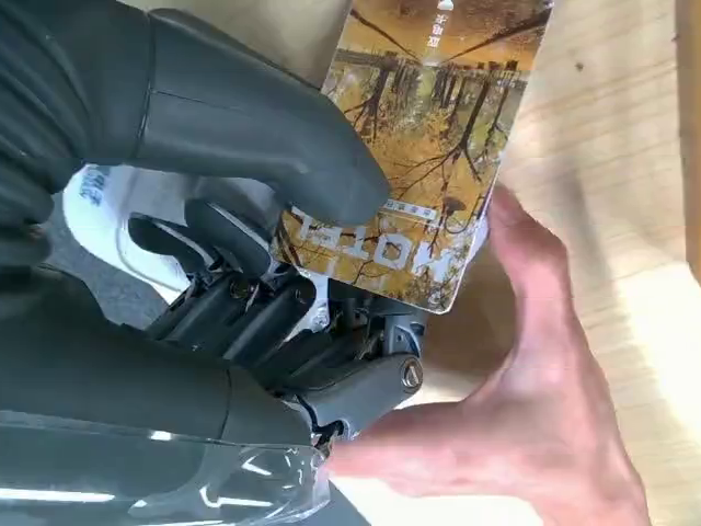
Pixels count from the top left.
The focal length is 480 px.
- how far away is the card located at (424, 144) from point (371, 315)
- Roughly 2.0 inches
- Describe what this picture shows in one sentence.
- A dark robotic hand and a person's hand are both at a card printed with an autumn tree scene, with a pale surface behind them.
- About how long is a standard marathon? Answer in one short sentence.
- A marathon is about 42 kilometres long.
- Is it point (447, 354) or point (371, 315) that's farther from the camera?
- Point (447, 354)
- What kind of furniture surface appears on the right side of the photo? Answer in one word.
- Table
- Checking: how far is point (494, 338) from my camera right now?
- Roughly 8.6 inches
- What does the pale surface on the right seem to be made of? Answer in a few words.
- Light-coloured wood
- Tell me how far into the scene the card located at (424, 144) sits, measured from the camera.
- Roughly 4.8 inches
